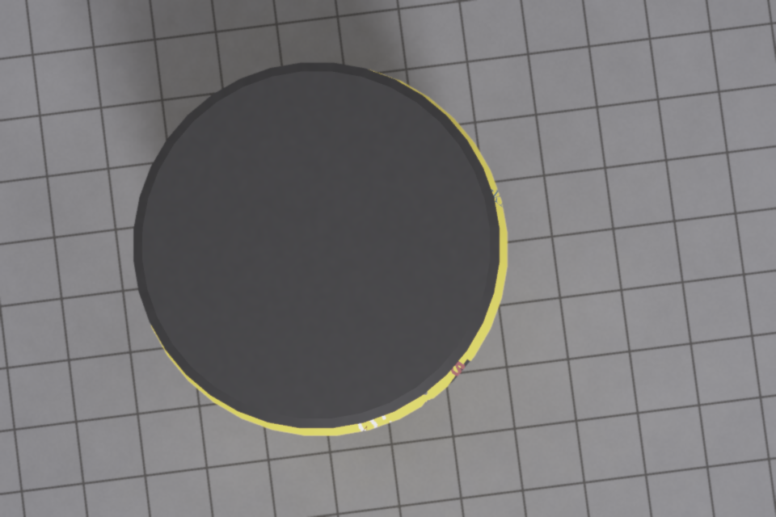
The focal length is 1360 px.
- Depth-wise, how much farther is the spot at pixel (766, 493) than the spot at pixel (285, 329)? Answer in centimetres.
= 11.9
- Out of the spot at pixel (242, 245) and the spot at pixel (539, 69), which is closer in?
= spot at pixel (242, 245)
- How far is it from the spot at pixel (539, 69) over to the spot at pixel (175, 245)? Answer in centimetres.
= 15.4
- Tell me if the jar located at (320, 248) is nearer to the camera than 50 centimeters.
= Yes.
- Is the separation between the spot at pixel (280, 376) and the camera under 16 centimeters?
= No.
- What depth would a depth sensor at the camera report for the spot at pixel (416, 236)? Answer in centimetres.
= 24.8
- the depth at the spot at pixel (175, 245)? Answer in centimetres.
= 24.8
